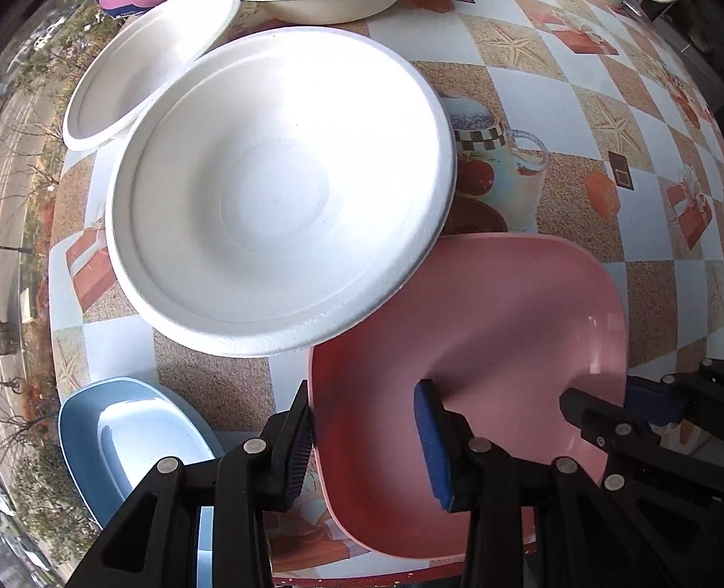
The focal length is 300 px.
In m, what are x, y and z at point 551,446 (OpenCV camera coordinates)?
(0.091, 0.071, 0.109)

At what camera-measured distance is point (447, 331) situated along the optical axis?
0.367ft

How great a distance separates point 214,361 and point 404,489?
0.361 feet

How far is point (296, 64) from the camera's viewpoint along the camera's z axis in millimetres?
93

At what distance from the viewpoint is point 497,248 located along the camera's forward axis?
0.334 ft

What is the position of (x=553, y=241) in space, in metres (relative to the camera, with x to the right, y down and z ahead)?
(0.073, -0.021, 0.098)

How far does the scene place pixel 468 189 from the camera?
0.480ft

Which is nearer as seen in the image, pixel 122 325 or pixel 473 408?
pixel 473 408

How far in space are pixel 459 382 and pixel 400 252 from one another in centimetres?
6.3

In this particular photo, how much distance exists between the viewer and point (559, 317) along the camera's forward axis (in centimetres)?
11.1

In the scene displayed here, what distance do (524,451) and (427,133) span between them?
0.14 m

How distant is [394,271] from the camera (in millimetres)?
82

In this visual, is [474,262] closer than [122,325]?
Yes

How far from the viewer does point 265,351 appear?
0.275 feet

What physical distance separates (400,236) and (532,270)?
0.06 metres

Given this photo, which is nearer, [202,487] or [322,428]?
[202,487]

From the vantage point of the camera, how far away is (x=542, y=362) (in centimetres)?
11.3

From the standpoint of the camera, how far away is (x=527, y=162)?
0.15m

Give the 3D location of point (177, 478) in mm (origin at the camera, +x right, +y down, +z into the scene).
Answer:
(-50, 49, 58)

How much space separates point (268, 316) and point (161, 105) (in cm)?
10.6

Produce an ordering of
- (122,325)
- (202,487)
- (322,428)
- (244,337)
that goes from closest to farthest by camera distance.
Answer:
(202,487) < (244,337) < (322,428) < (122,325)

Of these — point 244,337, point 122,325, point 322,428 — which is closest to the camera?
point 244,337

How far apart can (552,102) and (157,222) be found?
0.25 meters
